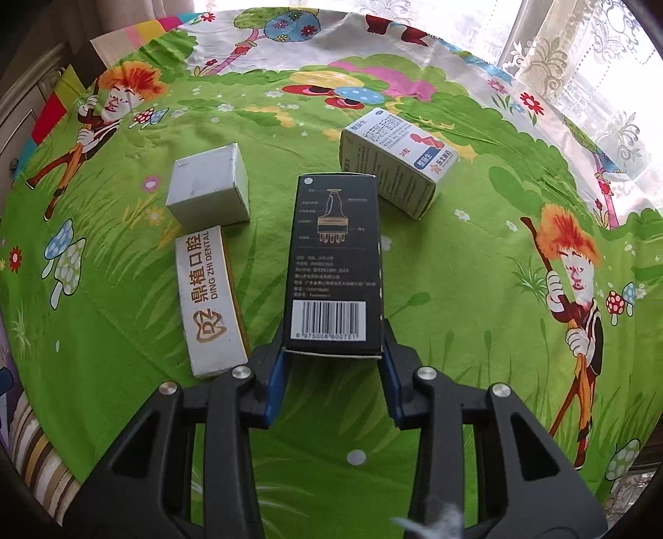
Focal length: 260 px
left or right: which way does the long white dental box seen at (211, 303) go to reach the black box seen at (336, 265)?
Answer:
Right.
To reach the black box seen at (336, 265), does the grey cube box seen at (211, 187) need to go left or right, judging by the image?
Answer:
Right.
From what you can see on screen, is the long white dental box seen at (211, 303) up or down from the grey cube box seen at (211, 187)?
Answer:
Down.
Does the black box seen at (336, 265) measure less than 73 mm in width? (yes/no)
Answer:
Yes.
